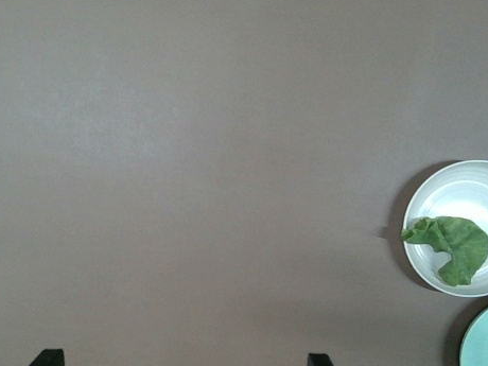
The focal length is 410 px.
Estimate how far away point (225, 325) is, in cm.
63.2
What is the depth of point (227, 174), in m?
0.61
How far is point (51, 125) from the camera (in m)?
0.61
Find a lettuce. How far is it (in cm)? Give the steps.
Pixel: (452, 246)
Edges: (426, 217), (476, 271)
Size in pixels = √((476 - 426)² + (271 - 217)²) = 74 px
True size ≈ 10.8 cm
Distance = focal length × true size / size in pixels = 410 × 10.8 / 74 = 59.8 cm
